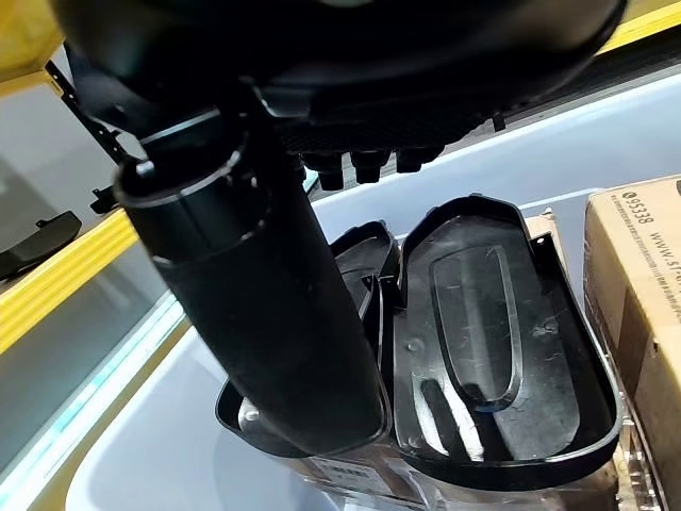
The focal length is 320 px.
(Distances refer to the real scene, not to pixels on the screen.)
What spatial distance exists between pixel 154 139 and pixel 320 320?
1.73 inches

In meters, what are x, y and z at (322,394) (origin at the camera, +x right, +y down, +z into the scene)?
(-0.004, 0.029, 0.073)

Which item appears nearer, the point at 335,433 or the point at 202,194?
the point at 202,194

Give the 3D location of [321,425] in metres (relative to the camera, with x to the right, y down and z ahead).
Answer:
(-0.004, 0.039, 0.077)

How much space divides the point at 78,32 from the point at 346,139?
0.042 meters

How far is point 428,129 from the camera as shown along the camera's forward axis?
0.061 metres

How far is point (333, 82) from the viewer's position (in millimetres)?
49

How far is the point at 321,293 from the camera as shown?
0.217 feet

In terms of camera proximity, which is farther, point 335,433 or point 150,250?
point 335,433

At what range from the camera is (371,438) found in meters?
0.086

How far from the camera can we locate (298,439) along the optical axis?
8.0 cm

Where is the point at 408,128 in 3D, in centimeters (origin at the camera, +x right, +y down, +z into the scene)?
(1.3, -2.5, 6.0)

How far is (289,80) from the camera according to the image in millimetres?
49

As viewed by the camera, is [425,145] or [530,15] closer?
[530,15]

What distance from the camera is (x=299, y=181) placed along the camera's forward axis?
0.210 feet

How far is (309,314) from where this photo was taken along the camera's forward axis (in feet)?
0.212

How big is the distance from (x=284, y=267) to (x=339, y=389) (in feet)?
0.110

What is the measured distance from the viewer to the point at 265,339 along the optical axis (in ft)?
0.207

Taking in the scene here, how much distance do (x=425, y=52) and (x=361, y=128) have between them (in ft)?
0.055

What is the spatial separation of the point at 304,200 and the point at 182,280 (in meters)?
0.027
